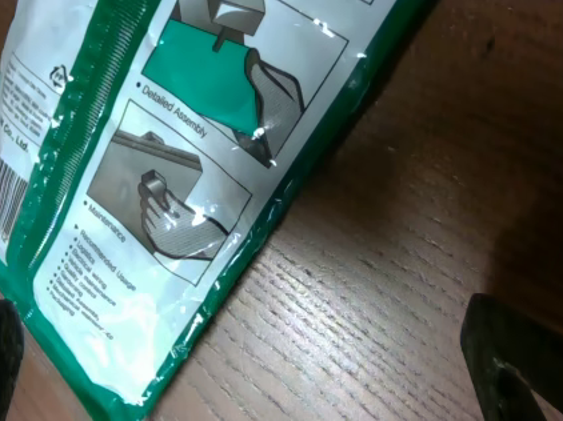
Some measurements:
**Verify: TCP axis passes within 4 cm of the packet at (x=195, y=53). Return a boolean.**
False

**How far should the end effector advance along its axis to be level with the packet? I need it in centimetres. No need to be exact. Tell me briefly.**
6 cm or so.

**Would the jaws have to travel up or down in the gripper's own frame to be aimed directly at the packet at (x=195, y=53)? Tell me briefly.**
You'd move up.

